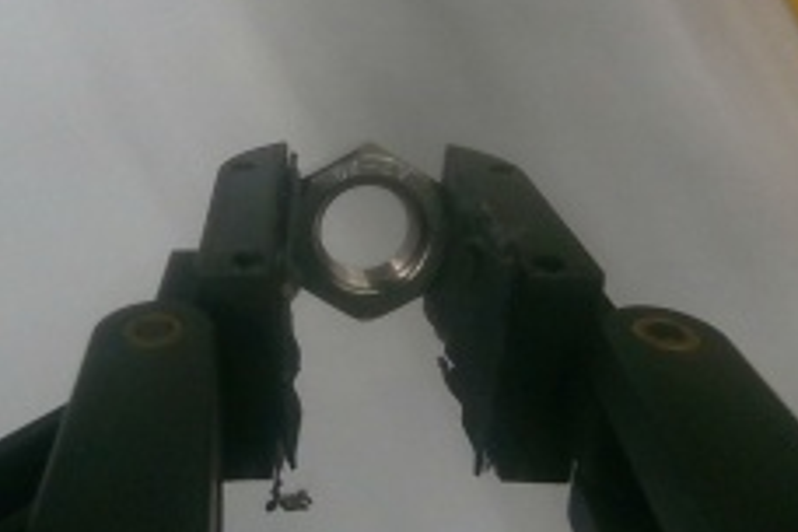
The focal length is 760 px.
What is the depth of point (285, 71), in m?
0.202
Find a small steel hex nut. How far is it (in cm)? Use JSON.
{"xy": [376, 288], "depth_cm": 8.9}
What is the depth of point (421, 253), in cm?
9.0
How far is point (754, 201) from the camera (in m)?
0.208
